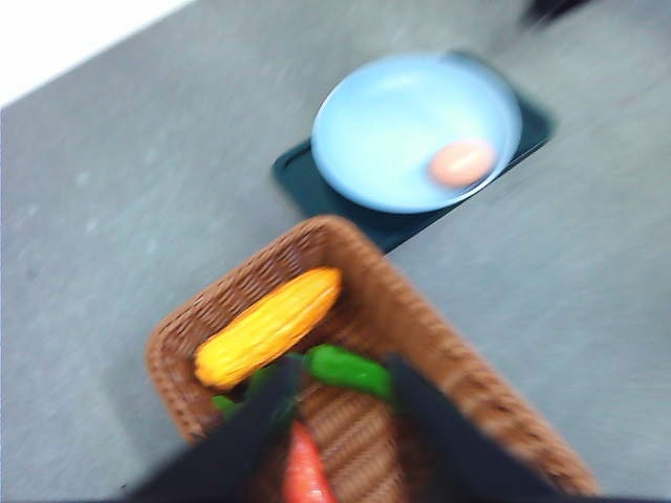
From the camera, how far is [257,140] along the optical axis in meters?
0.55

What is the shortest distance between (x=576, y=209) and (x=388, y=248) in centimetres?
18.1

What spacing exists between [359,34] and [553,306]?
41.5cm

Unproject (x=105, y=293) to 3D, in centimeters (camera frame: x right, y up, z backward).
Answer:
(-24.3, -4.3, -47.9)

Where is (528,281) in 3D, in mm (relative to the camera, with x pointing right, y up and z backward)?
(161, -27, -426)

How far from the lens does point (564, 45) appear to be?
0.56 m

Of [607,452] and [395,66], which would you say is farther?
[395,66]

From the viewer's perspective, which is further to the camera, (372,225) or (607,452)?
(372,225)

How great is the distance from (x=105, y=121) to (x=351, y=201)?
1.130 feet

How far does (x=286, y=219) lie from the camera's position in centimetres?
49.2

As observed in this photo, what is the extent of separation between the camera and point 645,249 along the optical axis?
1.398ft

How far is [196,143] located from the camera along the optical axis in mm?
558

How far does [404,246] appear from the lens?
0.46 m

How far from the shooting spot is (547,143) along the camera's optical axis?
0.49 meters

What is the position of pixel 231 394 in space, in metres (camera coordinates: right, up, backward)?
(-0.095, -0.116, -0.384)

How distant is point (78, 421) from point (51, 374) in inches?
2.26

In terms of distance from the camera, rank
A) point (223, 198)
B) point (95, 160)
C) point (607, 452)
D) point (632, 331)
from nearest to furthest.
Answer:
point (607, 452), point (632, 331), point (223, 198), point (95, 160)

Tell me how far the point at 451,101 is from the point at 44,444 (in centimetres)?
51.5

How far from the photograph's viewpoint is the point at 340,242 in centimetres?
40.7

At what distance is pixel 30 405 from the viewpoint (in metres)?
0.43

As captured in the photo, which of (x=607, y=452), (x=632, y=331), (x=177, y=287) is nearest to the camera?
(x=607, y=452)

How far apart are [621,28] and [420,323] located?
1.492ft

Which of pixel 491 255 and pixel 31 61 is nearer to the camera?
pixel 491 255
